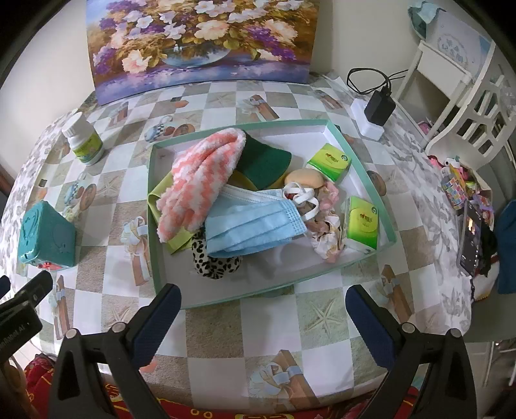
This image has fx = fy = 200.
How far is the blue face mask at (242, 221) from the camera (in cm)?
17.6
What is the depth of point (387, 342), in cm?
5.8
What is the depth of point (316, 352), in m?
0.179
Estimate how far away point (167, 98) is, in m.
0.336
